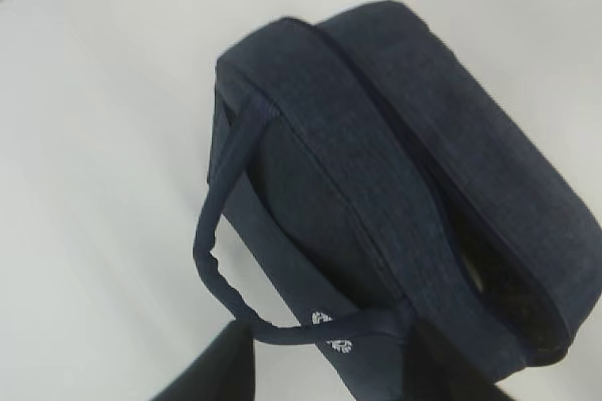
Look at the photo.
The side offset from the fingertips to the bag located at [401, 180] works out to 1.2 in to the right.
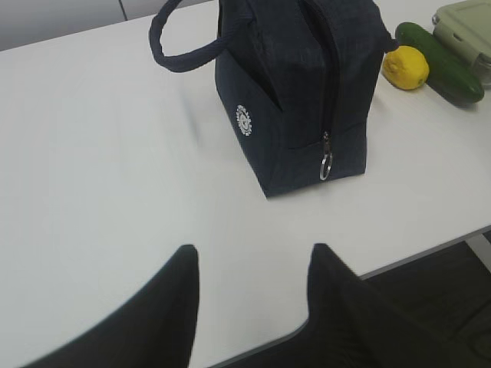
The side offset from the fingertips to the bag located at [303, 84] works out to 1.7 in to the right.
